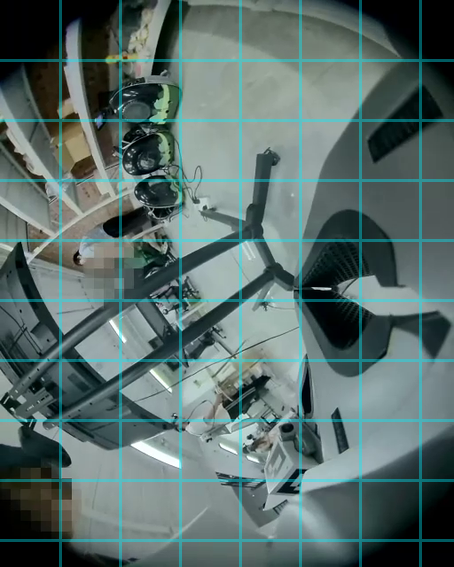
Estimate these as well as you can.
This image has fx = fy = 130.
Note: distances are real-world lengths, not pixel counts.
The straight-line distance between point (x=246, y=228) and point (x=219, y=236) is 20.3in.
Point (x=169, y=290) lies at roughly 113.1in from the camera.
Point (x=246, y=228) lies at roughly 19.5in from the camera.
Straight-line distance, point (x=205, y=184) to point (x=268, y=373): 97.8in.
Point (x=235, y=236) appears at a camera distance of 18.7in.
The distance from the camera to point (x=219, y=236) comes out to 38.2in.
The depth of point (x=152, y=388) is 121.9in.
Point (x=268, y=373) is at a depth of 75.0in.
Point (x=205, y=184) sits 29.4in from the camera.
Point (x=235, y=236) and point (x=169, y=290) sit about 108.9in from each other.
